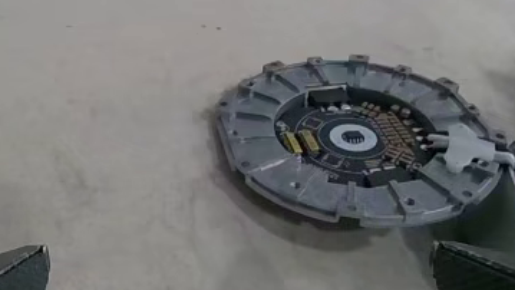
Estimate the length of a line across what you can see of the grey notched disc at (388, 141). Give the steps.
Actual size ≈ 7.8 cm
Opposite edges: (223, 141), (504, 141)
Apparent size = 504 - 223 = 281 px
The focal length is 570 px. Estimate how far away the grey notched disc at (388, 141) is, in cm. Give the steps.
Distance = focal length · actual size / apparent size = 570 · 7.8 / 281 = 15.8 cm
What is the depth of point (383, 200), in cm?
14.1
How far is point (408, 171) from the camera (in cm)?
15.3
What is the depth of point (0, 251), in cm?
12.2
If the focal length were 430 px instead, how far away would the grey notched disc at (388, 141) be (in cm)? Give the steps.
Distance = focal length · actual size / apparent size = 430 · 7.8 / 281 = 11.9 cm
